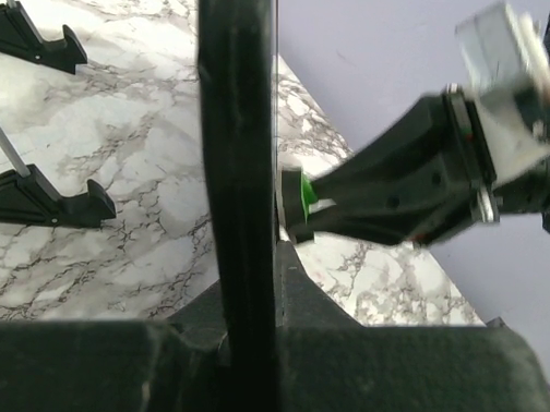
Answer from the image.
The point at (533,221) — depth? About 60.0 cm.
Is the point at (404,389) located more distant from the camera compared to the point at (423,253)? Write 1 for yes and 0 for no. 0
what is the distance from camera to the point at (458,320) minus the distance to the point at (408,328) By about 53.9 cm.
